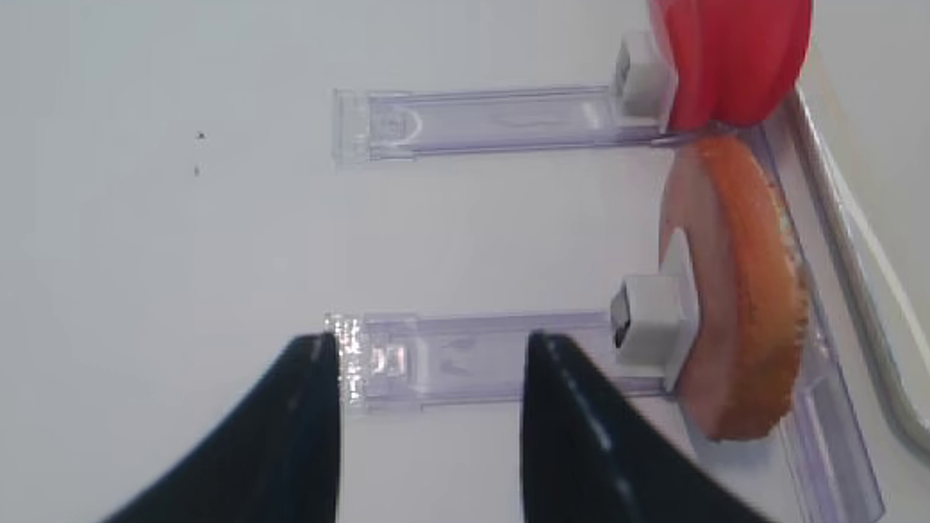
> Which side of the fingers is the slice located at 741,366 on, and how far over? Use a full sentence.
The left/right gap between the gripper fingers and the slice located at 741,366 measures 3 inches right.
> Along the approach axis only, how far from the fingertips to the slice located at 741,366? Use a full sentence.
The slice located at 741,366 lies ahead of the gripper tips, along the gripper axis, by 4 inches.
